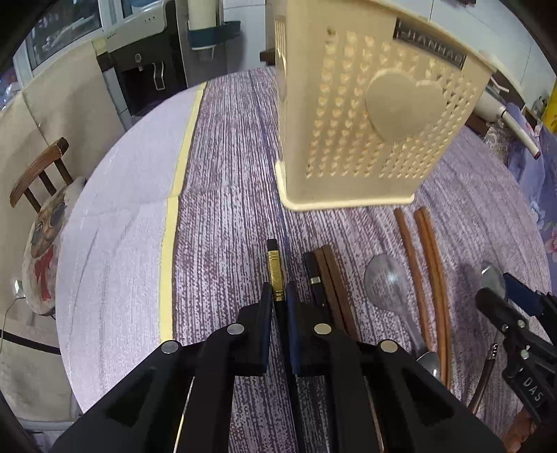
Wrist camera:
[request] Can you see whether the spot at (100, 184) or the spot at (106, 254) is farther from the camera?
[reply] Between the spot at (100, 184) and the spot at (106, 254), the one lying at greater depth is the spot at (100, 184).
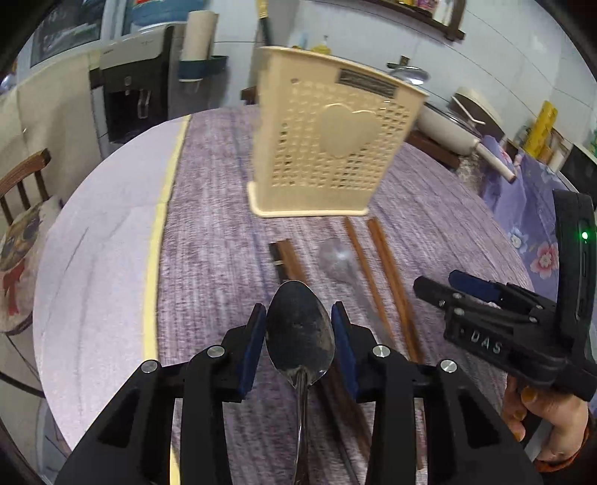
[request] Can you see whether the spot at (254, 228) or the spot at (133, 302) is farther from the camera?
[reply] Between the spot at (254, 228) and the spot at (133, 302), the one lying at greater depth is the spot at (254, 228).
